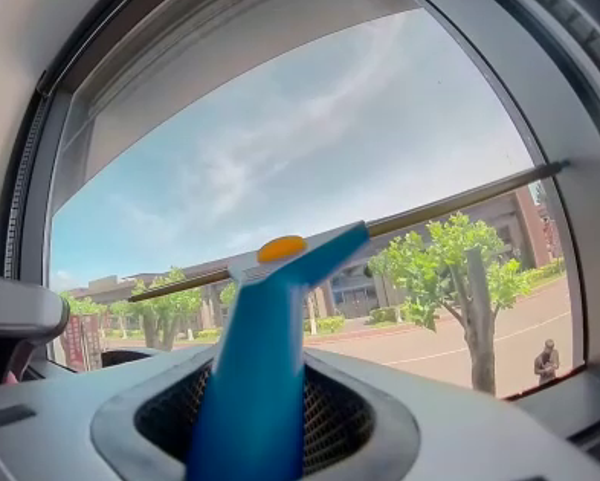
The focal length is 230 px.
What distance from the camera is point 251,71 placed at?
0.360 m

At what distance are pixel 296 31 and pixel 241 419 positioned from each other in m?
0.519

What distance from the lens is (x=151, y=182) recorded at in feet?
1.362

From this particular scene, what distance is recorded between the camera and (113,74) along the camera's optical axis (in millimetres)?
435

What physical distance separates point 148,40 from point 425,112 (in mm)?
660

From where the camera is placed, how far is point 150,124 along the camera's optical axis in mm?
427

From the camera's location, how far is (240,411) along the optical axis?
0.066 meters

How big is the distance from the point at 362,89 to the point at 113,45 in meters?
0.635

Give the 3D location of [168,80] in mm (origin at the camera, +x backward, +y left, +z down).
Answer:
(-420, 297, -383)

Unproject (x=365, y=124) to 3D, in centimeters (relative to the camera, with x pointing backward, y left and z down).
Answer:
(-31.8, -10.0, -16.9)

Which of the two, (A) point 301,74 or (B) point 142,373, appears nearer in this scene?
(B) point 142,373

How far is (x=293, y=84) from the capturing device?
342mm

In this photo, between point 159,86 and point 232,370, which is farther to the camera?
point 159,86

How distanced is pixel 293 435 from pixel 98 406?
6.3cm

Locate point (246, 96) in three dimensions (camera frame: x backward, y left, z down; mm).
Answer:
(-361, 88, -256)

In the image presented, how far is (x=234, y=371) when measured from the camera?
7.6cm

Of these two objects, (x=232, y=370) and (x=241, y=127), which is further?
(x=241, y=127)

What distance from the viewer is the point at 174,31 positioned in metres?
0.395

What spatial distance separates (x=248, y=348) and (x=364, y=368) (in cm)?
4.3

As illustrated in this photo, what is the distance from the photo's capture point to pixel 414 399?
6.0 cm

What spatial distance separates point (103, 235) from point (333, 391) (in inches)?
23.60
